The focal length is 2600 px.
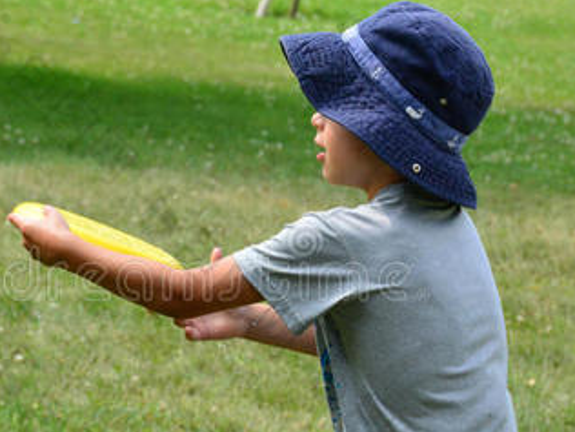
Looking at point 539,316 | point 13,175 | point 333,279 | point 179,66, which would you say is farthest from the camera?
point 179,66

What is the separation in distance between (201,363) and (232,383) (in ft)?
1.43

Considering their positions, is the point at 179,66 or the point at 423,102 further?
the point at 179,66

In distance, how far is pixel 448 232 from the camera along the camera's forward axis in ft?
16.6

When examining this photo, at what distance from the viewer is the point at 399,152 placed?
4874 millimetres

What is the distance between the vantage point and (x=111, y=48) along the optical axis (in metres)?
34.0

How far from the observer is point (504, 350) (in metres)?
5.17

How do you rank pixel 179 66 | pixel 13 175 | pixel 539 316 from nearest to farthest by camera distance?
pixel 539 316 < pixel 13 175 < pixel 179 66

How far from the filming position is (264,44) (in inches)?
1492

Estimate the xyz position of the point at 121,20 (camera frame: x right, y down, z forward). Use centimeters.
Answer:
(-253, -296, 3950)

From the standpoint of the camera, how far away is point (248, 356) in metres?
12.6

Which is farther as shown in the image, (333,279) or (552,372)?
(552,372)

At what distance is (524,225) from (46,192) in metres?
3.49

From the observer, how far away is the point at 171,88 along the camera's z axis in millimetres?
28505

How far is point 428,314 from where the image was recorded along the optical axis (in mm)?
4901

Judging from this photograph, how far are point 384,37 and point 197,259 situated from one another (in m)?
10.5

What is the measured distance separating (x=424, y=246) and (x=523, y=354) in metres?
8.53

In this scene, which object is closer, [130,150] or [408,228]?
[408,228]

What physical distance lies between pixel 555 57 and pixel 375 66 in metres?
36.0

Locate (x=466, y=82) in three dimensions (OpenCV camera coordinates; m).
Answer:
(0.34, -0.25, 4.93)

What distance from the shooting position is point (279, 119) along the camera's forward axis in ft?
86.3

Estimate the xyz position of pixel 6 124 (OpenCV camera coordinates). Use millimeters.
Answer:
(-2438, -790, 22522)

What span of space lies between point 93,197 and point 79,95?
826 centimetres
